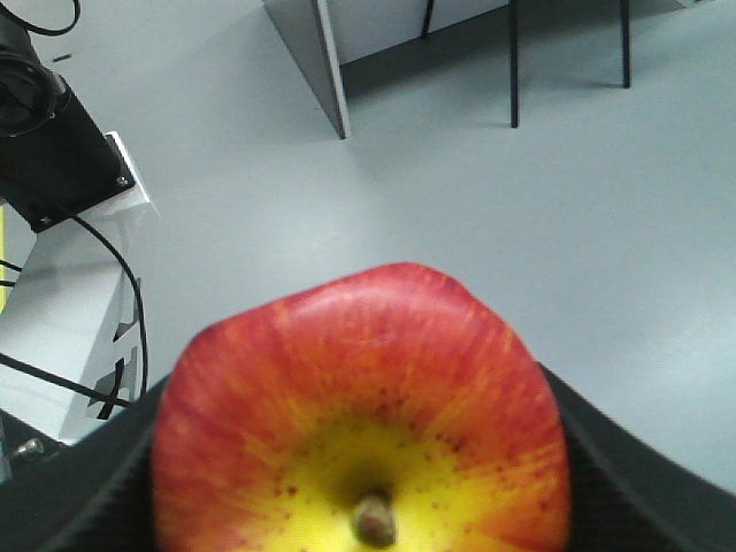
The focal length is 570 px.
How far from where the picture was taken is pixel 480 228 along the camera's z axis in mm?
1411

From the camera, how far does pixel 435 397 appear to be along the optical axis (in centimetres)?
8.8

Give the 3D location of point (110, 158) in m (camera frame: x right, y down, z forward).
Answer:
(-0.264, -0.102, 0.591)

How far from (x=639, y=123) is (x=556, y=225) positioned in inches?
16.87

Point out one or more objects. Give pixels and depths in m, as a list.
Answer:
- apple [365,368]: 0.088 m

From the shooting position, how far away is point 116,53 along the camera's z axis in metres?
2.027

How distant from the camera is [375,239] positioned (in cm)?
143.7

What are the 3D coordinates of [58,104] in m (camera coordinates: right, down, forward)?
(-0.265, -0.131, 0.492)

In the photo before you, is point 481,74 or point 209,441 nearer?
point 209,441

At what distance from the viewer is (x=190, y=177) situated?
164.2 cm

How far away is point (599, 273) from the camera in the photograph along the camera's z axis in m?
1.296

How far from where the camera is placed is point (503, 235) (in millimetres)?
1390

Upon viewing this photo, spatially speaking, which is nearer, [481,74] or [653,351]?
[653,351]

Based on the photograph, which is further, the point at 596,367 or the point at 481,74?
the point at 481,74

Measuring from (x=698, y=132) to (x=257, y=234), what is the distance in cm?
119.1

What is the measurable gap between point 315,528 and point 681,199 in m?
1.522

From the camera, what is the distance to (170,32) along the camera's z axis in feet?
6.744

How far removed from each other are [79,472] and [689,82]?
1.882 meters
